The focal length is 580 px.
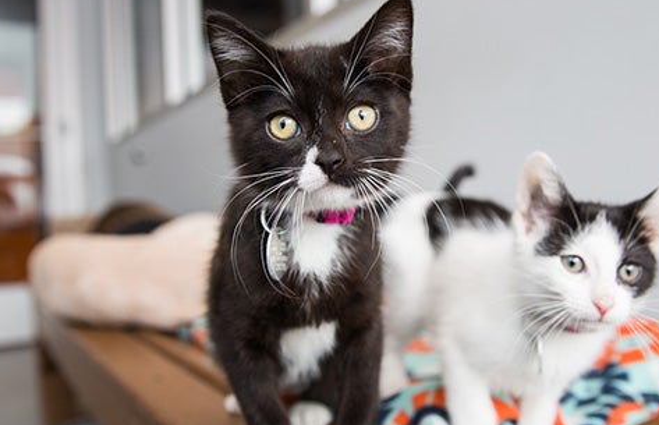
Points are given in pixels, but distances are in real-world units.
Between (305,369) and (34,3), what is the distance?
3989mm

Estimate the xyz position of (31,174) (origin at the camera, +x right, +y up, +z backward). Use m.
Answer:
(-1.86, 0.23, -3.74)

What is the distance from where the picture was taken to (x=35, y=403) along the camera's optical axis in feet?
7.83

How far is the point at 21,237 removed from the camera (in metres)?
3.68

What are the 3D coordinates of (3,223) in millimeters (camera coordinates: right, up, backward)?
(-1973, -68, -3637)

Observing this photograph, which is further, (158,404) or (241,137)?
(158,404)

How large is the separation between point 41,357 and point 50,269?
724mm

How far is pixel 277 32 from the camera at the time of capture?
5.75 feet

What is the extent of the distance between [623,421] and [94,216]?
2963 millimetres

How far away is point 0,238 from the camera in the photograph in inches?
143

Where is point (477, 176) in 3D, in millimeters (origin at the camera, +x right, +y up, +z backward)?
(228, 56, -889)

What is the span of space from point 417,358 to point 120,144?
10.0 feet

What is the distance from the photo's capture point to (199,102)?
173 cm

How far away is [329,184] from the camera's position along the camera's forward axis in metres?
0.43

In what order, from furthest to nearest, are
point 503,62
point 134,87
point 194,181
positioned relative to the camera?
point 134,87
point 194,181
point 503,62

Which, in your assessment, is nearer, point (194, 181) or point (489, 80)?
point (489, 80)

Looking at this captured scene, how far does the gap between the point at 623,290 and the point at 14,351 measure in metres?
3.64

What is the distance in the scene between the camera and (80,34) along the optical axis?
388 cm

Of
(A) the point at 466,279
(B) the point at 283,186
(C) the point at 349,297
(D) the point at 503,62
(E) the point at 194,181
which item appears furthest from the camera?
(E) the point at 194,181

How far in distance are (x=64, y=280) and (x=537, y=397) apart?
132 centimetres

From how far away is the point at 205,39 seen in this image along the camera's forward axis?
0.44m

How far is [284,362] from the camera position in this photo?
58cm

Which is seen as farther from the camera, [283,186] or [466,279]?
[466,279]
